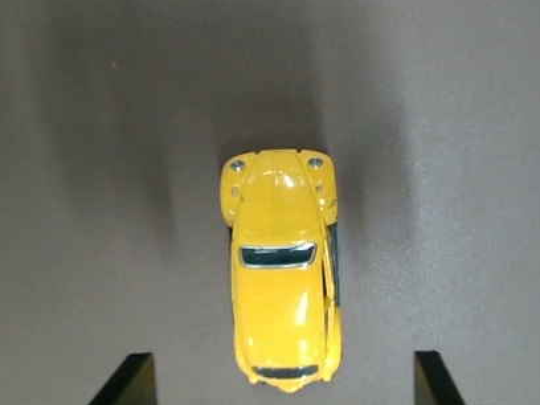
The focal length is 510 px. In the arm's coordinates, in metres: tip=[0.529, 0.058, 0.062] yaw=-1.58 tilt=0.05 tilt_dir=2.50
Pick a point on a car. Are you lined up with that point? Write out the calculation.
Car: pixel (282, 285)
Going straight down, the gripper lands at: (291, 332)
Offset right in the image ≈ -0.003 m
Offset up in the image ≈ 0.018 m
Image right, in the arm's axes = (cos(yaw), sin(yaw)) = (cos(-1.58), sin(-1.58)) = (-0.009, -1.000)
Image up, in the arm's axes = (-sin(yaw), cos(yaw)) = (1.000, -0.009)
Move = offset right × image right + offset up × image up = -0.003 × (-0.009, -1.000) + 0.018 × (1.000, -0.009) = (0.018, 0.003) m
Goal = tip + move = (0.529, 0.058) + (0.018, 0.003) = (0.547, 0.061) m
Distance to move = √(0.018² + 0.003²) = 0.018 m
Lined up (within 0.02 m)? 0.018 < 0.02, so yes
